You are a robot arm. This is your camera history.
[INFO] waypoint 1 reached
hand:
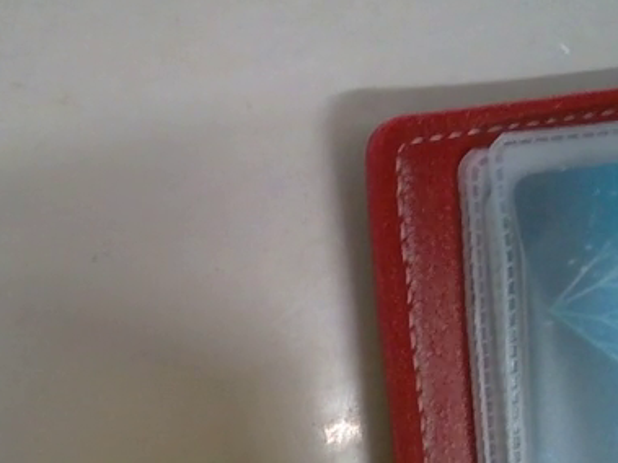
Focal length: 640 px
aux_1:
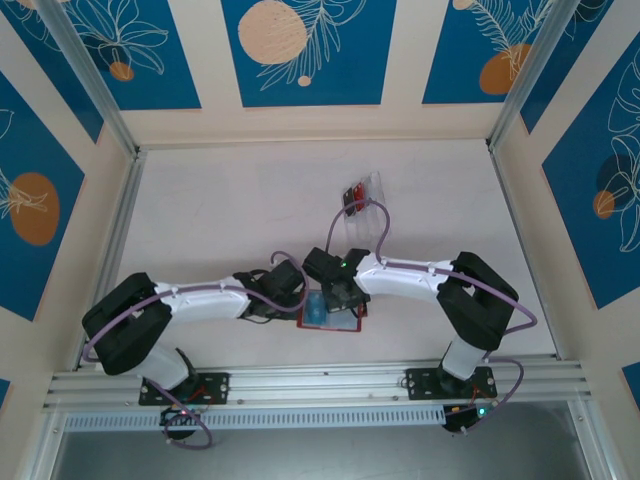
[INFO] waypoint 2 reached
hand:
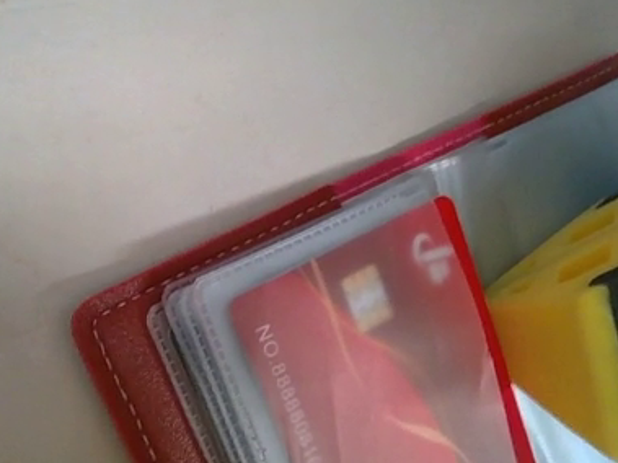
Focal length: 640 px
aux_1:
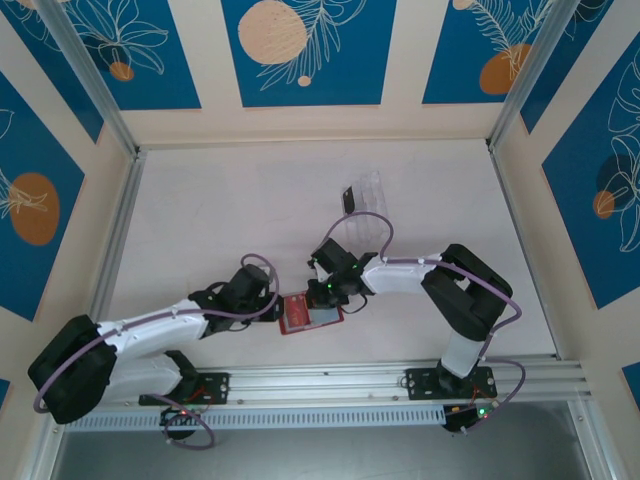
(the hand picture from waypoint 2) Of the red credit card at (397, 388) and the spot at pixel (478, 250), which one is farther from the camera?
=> spot at pixel (478, 250)
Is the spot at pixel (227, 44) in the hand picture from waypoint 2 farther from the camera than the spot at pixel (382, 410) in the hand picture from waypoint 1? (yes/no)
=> Yes.
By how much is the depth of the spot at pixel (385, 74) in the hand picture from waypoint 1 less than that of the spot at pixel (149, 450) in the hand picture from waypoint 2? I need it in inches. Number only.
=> 1.0
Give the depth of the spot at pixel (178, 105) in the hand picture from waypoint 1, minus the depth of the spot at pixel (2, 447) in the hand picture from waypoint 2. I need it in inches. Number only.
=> -0.8
